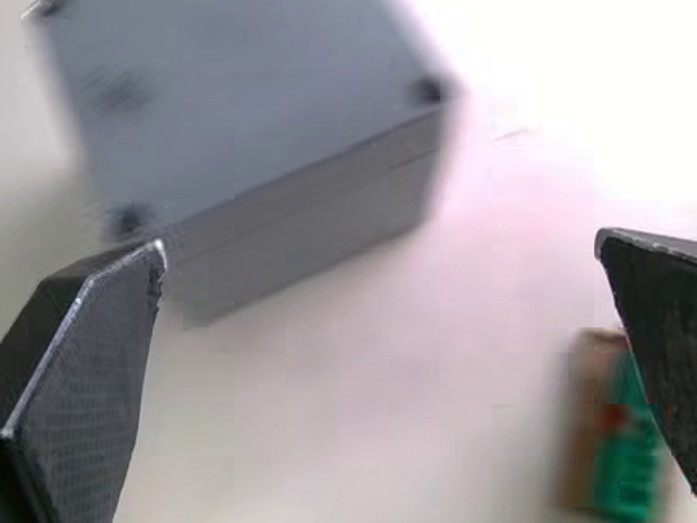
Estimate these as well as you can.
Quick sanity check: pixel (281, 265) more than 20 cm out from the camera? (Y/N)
N
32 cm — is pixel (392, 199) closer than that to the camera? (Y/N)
Y
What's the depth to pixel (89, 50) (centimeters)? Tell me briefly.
Maybe 13 cm.
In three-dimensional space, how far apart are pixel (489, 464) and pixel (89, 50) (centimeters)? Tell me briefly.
The distance is about 13 cm.
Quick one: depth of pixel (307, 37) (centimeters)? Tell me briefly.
That's 13 cm.
